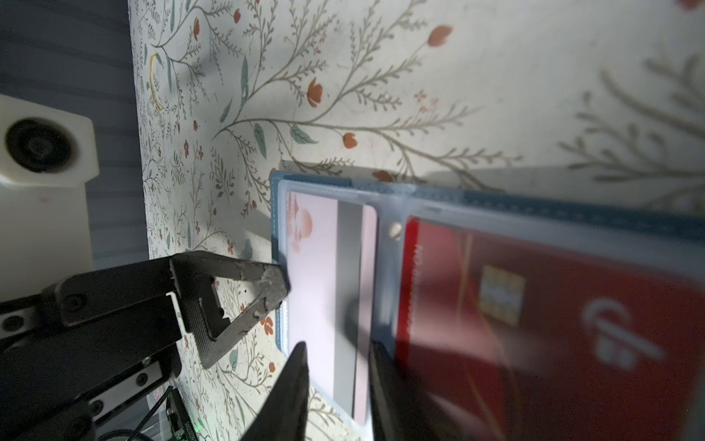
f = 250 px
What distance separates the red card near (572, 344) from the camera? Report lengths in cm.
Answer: 5.5
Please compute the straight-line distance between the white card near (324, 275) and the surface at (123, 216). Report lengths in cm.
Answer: 58.3
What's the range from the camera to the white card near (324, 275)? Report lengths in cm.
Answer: 10.8
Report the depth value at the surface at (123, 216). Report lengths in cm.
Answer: 50.1
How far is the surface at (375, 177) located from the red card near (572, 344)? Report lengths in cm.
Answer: 6.9
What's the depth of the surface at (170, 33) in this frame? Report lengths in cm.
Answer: 26.3
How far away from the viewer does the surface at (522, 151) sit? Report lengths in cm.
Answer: 6.3
